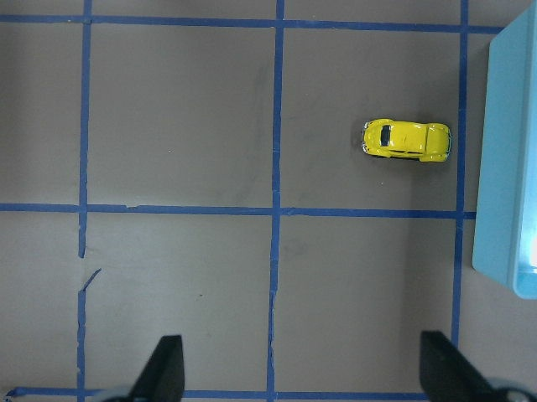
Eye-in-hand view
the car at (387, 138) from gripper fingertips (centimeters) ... 36.0
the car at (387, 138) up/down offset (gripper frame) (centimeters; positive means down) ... -9.8
